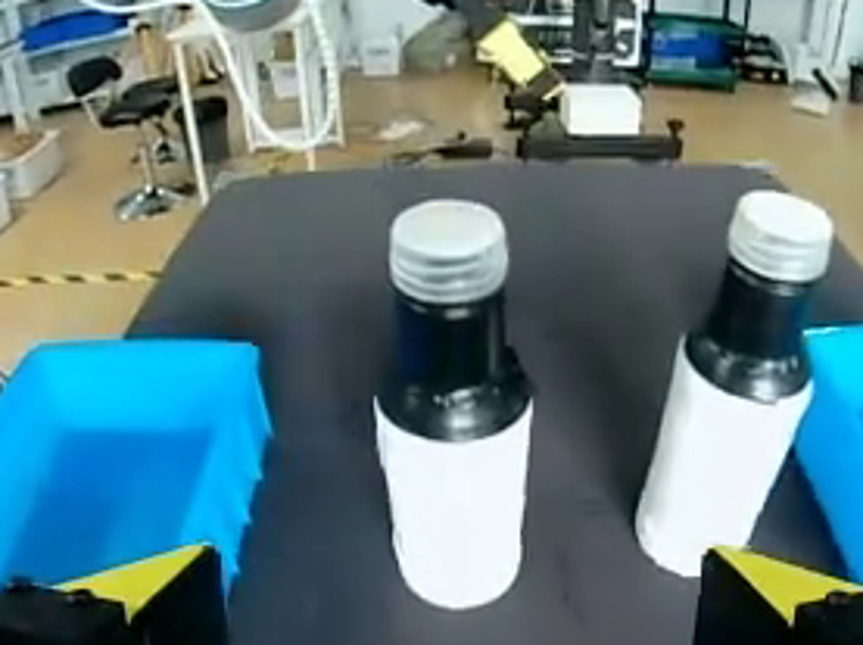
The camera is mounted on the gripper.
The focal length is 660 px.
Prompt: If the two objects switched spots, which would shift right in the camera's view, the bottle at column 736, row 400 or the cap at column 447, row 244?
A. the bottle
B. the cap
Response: B

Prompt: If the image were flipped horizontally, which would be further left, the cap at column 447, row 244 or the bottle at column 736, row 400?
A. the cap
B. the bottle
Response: B

